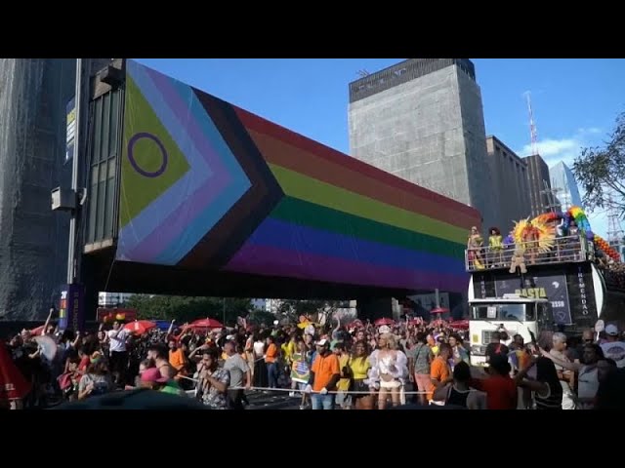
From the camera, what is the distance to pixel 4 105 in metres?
23.5

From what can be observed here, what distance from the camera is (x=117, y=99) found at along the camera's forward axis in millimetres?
20469

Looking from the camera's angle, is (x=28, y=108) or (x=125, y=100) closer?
(x=125, y=100)

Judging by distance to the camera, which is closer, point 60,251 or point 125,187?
point 125,187

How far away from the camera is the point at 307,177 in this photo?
92.7 feet

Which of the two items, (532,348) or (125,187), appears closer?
(532,348)

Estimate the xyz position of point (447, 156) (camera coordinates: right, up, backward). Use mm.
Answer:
(17097, 9814, -61594)

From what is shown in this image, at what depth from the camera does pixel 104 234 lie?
787 inches

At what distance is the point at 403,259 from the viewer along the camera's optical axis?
114 feet

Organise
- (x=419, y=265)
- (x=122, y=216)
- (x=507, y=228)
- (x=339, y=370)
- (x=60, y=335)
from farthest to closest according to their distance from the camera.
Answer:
(x=507, y=228) → (x=419, y=265) → (x=122, y=216) → (x=60, y=335) → (x=339, y=370)

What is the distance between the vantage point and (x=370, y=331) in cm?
1914

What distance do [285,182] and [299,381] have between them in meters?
16.3

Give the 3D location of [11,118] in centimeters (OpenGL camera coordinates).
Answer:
(-1457, 560, -2356)

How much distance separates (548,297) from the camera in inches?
757

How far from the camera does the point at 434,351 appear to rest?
11.3 m

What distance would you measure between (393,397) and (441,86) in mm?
59937

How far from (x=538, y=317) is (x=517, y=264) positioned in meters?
4.89

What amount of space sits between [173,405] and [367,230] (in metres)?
28.8

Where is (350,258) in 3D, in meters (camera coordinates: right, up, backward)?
(2.33, -1.54, -30.20)

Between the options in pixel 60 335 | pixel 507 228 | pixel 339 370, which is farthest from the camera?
pixel 507 228

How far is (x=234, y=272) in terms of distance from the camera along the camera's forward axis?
23.9 metres

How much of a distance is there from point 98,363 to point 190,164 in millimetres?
15292

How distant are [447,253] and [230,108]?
2333 cm
